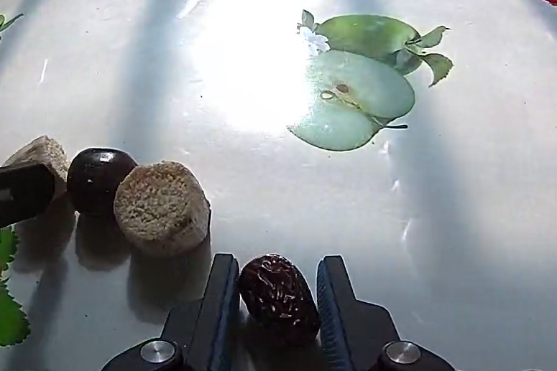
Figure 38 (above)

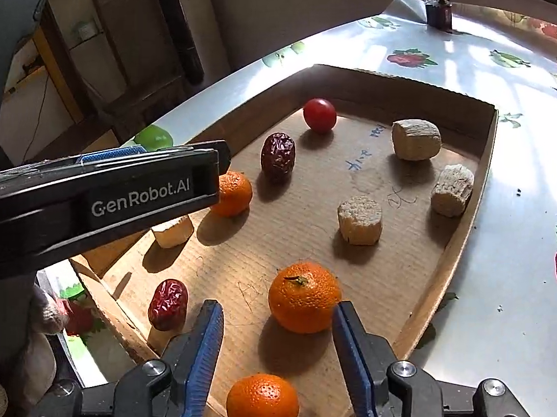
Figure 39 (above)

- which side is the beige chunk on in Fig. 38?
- left
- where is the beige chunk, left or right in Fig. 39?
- right
